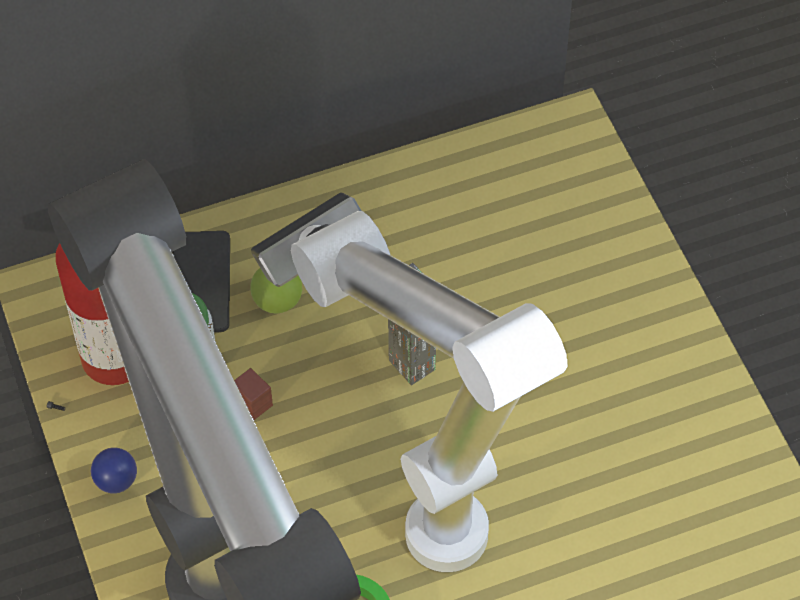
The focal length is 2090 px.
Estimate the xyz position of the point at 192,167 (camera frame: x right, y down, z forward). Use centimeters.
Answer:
(-29.1, -18.6, 293.0)

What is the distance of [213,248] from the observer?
278.2 centimetres

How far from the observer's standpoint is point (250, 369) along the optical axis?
8.639 ft

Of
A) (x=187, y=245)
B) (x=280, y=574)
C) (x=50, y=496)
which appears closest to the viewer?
(x=280, y=574)

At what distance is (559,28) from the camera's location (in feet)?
9.779

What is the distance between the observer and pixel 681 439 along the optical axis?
2631 millimetres

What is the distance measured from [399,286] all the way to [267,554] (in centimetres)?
36.8

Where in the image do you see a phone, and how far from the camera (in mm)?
[208, 272], 2762 mm

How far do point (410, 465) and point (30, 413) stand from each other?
1.075 meters

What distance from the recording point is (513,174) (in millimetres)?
2856

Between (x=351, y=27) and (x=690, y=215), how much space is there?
996 millimetres

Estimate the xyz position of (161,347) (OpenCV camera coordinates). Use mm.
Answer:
(-225, 45, 1973)

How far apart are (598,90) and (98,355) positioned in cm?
141.8

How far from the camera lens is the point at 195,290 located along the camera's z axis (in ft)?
9.010

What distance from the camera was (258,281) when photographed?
8.848ft

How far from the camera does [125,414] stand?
2.655 meters

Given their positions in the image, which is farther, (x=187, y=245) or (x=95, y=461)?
(x=187, y=245)
